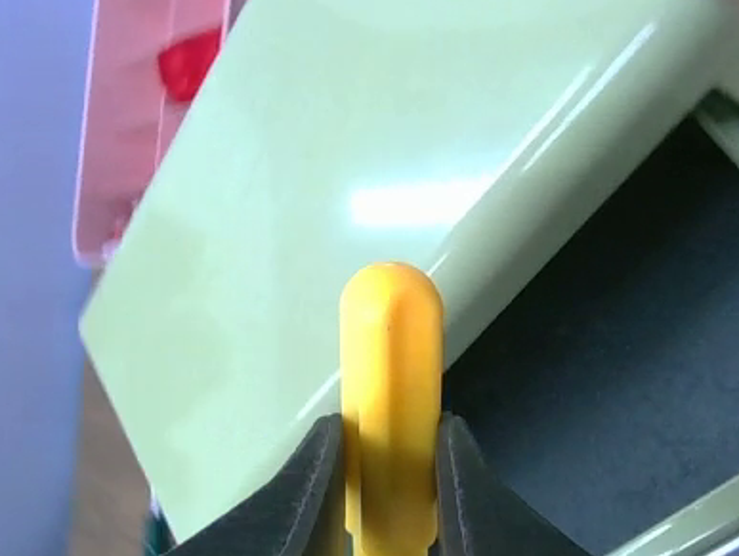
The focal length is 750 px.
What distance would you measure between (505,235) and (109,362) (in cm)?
21.1

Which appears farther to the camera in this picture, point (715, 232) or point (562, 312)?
point (562, 312)

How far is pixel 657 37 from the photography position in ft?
0.591

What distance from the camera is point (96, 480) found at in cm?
82.2

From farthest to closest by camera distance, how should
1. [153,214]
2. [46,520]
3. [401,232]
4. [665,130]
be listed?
[46,520], [153,214], [401,232], [665,130]

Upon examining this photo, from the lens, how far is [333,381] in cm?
25.0

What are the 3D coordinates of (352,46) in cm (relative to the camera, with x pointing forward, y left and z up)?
(24.6, 0.5, 7.3)

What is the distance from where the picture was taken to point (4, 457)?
0.858 meters

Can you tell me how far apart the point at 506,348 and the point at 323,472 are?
22.3 centimetres

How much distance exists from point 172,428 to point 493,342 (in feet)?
0.461

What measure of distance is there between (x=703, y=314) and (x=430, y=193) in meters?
0.115

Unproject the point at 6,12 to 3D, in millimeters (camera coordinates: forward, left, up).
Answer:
(841, 383, 279)

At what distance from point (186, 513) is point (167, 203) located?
0.416 ft

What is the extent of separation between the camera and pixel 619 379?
0.926ft

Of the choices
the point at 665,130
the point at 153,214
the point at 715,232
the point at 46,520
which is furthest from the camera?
the point at 46,520

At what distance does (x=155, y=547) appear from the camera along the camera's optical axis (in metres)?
0.675

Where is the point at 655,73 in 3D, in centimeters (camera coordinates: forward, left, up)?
(18.4, -7.1, 5.0)

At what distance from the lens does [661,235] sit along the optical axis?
276 millimetres

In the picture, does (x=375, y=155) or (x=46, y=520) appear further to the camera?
(x=46, y=520)

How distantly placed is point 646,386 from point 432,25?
0.152 metres

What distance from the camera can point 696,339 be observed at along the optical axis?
0.263m

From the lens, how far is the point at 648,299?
0.909 ft

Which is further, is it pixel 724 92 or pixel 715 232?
pixel 715 232
